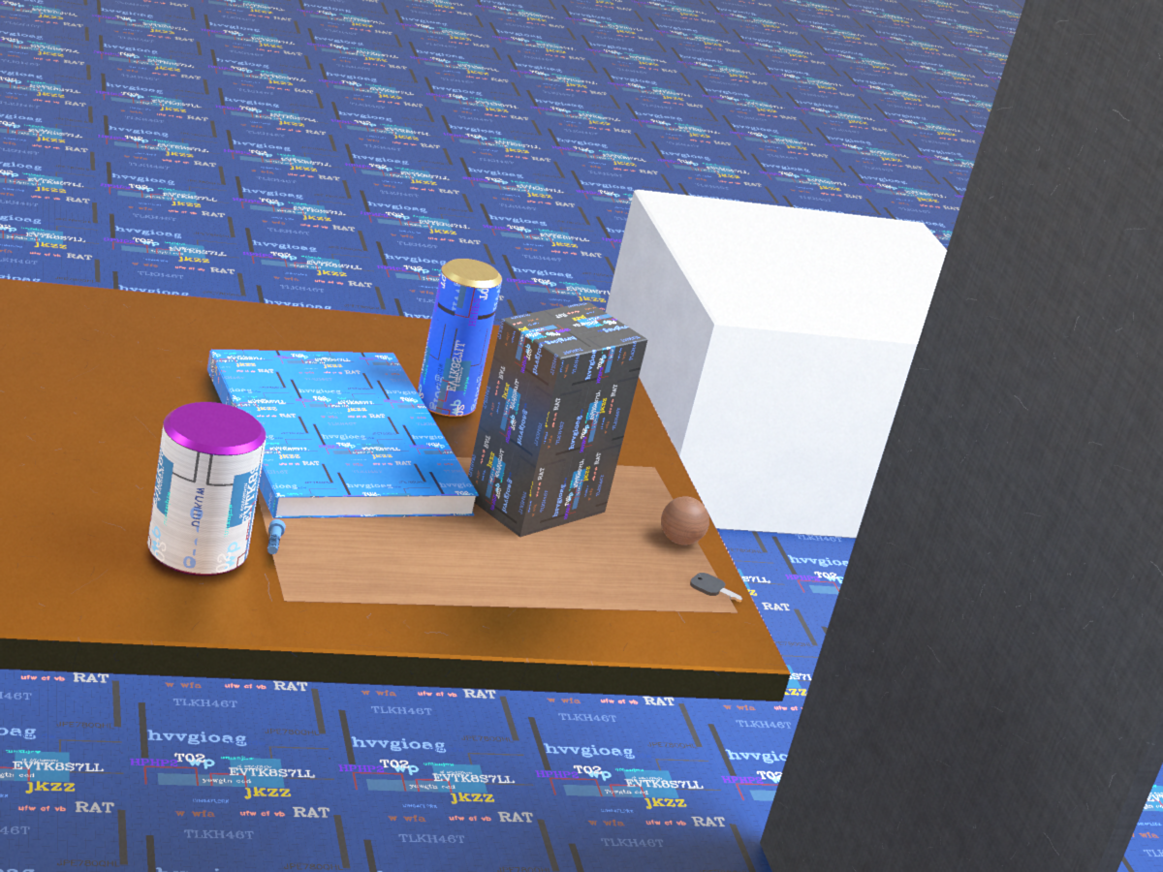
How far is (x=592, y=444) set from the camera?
1.673 m

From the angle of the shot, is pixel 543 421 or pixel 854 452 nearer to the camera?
pixel 543 421

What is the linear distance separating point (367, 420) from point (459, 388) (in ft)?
0.333

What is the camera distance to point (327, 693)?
2.531 meters

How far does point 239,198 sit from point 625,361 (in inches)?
90.85

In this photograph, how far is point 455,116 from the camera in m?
4.465

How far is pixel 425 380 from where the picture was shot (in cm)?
181.4

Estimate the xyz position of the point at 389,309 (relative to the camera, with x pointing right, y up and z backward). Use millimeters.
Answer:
(-329, 216, -3537)

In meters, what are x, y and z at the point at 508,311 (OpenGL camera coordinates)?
(-0.128, 0.219, -3.633)

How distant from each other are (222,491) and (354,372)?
1.144 ft

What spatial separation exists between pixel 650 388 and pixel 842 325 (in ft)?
1.082

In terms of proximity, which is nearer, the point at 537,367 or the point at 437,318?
the point at 537,367

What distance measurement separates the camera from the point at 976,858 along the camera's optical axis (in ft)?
6.376

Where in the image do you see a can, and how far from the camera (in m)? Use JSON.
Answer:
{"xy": [458, 337], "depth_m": 1.783}

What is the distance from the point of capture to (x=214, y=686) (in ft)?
8.188

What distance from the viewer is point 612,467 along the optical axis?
1.708 m

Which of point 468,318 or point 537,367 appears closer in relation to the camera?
point 537,367

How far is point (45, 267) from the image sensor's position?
3.401 meters
